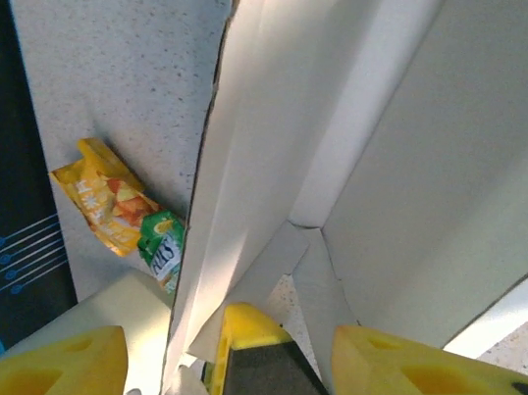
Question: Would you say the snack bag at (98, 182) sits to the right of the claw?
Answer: no

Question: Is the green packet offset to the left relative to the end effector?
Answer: yes

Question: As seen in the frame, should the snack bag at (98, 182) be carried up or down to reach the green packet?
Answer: down

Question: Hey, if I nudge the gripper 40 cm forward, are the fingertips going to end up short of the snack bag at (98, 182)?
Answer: no

